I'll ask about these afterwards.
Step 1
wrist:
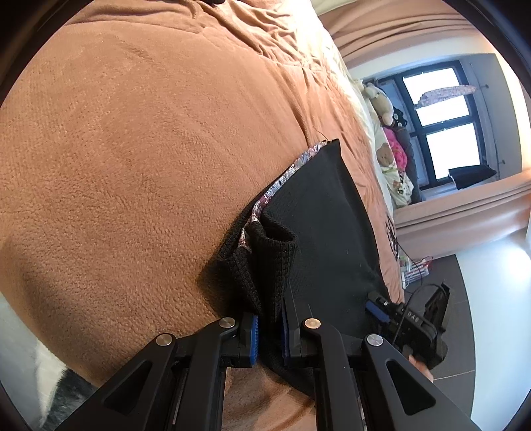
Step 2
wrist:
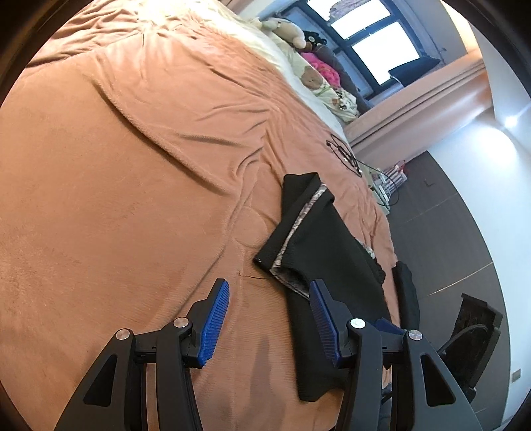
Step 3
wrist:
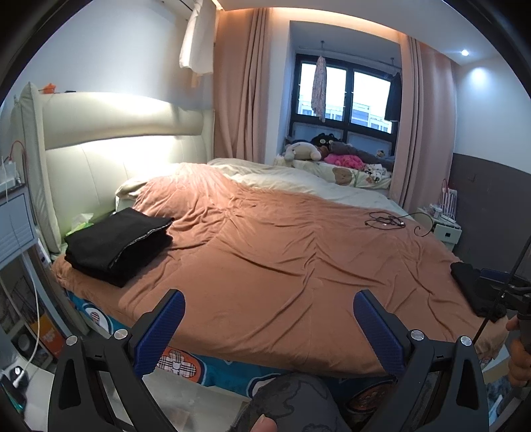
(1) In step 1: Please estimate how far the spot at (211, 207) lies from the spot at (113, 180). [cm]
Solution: 5.7
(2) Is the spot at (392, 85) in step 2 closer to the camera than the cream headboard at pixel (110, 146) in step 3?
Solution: no
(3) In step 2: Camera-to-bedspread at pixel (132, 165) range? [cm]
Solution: 14.1
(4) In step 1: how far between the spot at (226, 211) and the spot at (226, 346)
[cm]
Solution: 7.7
